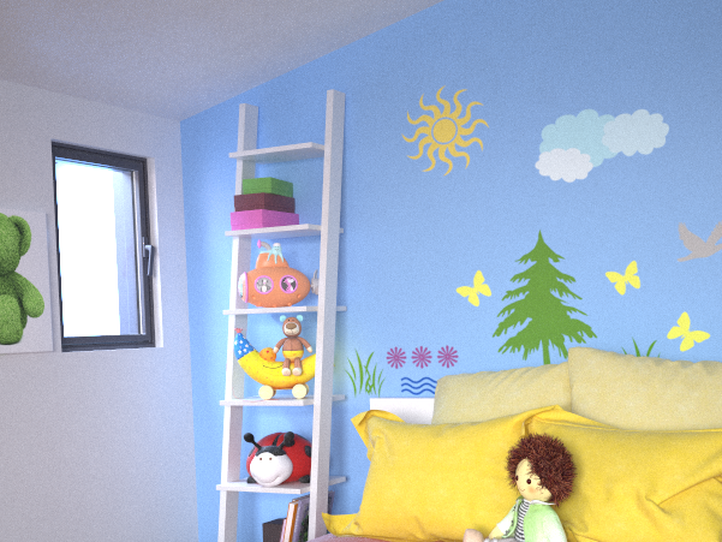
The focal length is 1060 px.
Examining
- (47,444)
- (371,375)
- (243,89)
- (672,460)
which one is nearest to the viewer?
(672,460)

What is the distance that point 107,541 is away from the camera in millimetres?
3602

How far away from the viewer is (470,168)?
3.49m

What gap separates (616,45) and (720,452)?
4.49 ft

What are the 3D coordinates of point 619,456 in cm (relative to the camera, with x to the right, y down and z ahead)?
(63, 45, 253)

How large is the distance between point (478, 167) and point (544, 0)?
55cm

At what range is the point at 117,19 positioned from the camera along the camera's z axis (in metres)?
3.16

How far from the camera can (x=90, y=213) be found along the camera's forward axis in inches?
147

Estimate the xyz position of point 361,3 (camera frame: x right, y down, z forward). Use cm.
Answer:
(0, -83, 343)

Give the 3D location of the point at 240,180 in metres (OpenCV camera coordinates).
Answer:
(-0.42, -0.31, 3.79)

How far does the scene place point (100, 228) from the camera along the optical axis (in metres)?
3.78

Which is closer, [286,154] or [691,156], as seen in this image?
[691,156]

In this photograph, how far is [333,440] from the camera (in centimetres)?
373

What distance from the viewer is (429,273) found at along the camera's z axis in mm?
3557

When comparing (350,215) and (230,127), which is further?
(230,127)

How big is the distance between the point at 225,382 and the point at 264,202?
2.44 feet

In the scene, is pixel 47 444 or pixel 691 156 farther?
pixel 47 444

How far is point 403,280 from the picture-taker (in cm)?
361

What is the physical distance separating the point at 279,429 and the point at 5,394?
0.99 m

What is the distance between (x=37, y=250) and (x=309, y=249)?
0.92 m

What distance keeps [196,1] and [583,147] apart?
48.3 inches

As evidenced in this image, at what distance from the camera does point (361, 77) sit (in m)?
3.71

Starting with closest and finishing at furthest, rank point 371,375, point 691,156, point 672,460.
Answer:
point 672,460, point 691,156, point 371,375
